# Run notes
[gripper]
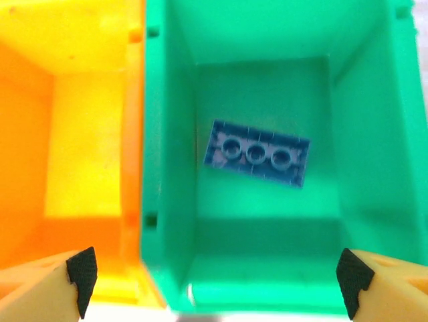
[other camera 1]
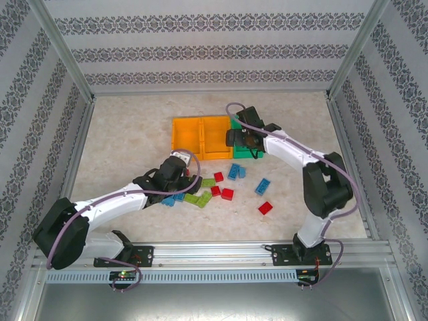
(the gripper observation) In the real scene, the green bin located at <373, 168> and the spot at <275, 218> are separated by 72mm, point to point.
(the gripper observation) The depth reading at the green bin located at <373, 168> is 133mm.
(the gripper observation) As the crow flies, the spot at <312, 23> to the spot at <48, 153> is 214mm.
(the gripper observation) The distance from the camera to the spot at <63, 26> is 162mm.
